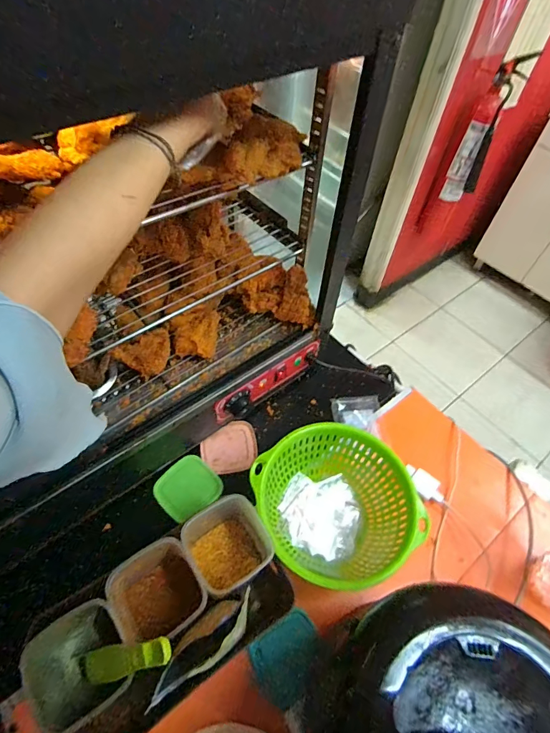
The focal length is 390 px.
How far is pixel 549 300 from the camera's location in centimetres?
188.0

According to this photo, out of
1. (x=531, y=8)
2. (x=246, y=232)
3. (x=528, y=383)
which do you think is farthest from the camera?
(x=528, y=383)

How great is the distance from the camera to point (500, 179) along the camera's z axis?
1.860 m

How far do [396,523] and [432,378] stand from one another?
4.332ft

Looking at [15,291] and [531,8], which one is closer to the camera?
[15,291]

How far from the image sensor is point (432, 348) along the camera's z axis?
73.43 inches

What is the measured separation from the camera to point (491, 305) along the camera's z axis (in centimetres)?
199.2

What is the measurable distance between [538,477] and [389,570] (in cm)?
38.0

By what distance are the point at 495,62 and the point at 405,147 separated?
343 millimetres

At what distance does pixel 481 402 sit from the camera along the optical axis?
1730 mm

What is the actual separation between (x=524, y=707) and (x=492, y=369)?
1.668 m

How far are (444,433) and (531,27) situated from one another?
1.469m

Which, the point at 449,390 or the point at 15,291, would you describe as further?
the point at 449,390

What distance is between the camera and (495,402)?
1719 mm

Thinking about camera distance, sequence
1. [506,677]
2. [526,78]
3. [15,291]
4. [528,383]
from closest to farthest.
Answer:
[15,291]
[506,677]
[526,78]
[528,383]

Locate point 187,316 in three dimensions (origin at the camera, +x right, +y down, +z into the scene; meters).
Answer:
(-0.149, -0.084, 0.658)

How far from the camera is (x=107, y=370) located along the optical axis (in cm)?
57.2

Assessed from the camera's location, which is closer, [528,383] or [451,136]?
[451,136]

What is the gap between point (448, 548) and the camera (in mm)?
617

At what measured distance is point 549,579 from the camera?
1.897ft

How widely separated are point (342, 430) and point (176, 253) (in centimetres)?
36.6

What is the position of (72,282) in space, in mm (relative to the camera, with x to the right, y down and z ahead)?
(-130, -54, 248)

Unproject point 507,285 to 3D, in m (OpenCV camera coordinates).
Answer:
(1.231, -0.428, 2.054)
